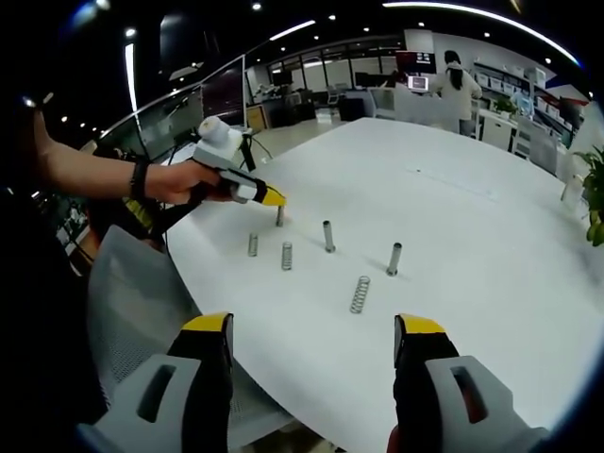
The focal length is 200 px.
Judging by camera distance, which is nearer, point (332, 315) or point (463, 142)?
point (332, 315)

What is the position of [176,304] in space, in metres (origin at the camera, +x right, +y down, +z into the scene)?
(-0.270, 0.150, 0.321)

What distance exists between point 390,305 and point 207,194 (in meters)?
0.33

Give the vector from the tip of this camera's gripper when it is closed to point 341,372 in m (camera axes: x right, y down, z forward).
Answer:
(0.033, 0.101, 0.061)

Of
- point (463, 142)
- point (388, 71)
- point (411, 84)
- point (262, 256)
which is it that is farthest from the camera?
point (388, 71)

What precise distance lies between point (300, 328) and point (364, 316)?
8.4cm

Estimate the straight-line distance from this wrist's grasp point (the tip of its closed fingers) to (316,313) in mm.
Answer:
135

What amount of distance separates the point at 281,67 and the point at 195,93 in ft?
8.61

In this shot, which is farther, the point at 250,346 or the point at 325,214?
the point at 325,214

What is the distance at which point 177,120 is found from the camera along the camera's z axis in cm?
421.3

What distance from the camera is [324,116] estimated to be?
4.65 m

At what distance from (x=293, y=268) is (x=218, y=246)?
182 mm

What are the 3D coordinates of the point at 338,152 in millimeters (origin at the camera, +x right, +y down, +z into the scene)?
(100, -269, 649)

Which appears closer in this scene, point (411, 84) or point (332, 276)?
point (332, 276)

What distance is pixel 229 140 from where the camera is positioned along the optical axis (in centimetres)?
26.3

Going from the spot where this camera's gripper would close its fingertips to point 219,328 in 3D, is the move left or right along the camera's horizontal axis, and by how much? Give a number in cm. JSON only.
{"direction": "left", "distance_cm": 4.7}

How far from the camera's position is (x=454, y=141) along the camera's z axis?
25.63 inches

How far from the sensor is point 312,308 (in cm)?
25.8

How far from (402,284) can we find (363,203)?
0.668 ft

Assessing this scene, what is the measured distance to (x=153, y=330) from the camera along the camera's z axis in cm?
23.9

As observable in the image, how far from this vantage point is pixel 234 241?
0.39m

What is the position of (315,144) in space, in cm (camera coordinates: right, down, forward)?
(2.6, -34.3, 75.0)

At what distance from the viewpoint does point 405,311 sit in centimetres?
22.5

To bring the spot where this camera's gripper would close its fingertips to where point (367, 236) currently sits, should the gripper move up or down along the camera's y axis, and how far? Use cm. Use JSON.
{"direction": "up", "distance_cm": 5.2}

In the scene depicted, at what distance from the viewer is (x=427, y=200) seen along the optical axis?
38.2 centimetres

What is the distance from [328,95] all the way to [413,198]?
5617mm

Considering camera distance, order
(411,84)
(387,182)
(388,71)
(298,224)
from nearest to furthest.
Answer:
(298,224) → (387,182) → (411,84) → (388,71)
